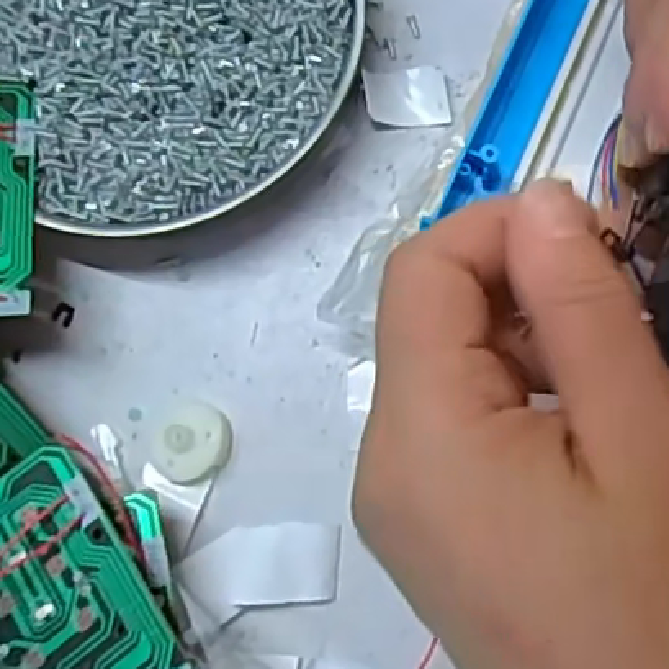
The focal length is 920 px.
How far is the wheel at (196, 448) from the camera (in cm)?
26.5
